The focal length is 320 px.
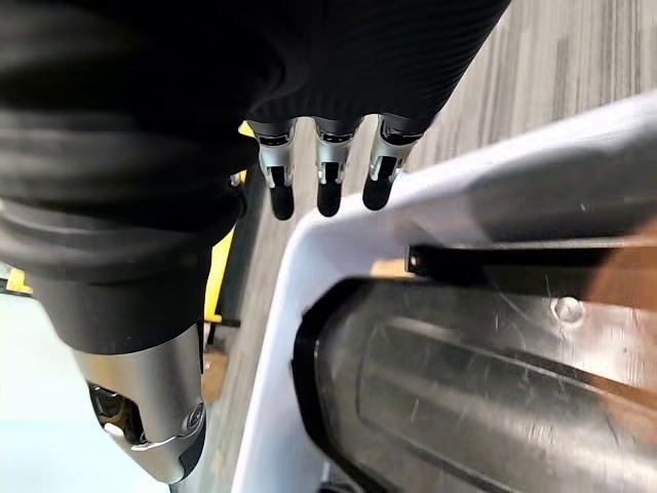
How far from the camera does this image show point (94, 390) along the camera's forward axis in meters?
0.075

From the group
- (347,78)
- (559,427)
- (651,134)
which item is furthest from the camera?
(559,427)

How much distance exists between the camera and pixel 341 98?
0.080 m

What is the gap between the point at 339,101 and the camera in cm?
8.1

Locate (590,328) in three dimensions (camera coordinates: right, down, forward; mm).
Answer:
(116, 27, 135)

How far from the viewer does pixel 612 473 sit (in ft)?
0.391

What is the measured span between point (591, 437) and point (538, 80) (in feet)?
1.931

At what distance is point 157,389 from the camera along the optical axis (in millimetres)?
75

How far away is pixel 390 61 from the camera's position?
0.224 ft

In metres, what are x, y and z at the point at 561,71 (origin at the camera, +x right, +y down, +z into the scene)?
(0.381, -0.293, 0.495)

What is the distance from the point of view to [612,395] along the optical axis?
0.125 metres

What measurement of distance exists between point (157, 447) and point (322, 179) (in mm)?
124

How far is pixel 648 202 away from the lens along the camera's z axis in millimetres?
121

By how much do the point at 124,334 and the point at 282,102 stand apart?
0.063 m

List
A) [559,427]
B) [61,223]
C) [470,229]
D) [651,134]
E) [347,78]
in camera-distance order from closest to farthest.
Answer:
[61,223] → [347,78] → [651,134] → [559,427] → [470,229]

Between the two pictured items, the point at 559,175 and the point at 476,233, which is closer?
the point at 559,175

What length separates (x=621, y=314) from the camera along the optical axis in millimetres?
128

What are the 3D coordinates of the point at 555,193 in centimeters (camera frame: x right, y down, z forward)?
(10.2, -2.9, 13.7)

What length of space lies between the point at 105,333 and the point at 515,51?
72.7cm

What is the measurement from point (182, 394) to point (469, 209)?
0.156m

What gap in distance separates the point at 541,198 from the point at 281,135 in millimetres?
116

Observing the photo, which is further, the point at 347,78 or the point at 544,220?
the point at 544,220

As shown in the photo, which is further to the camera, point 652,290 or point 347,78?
point 652,290
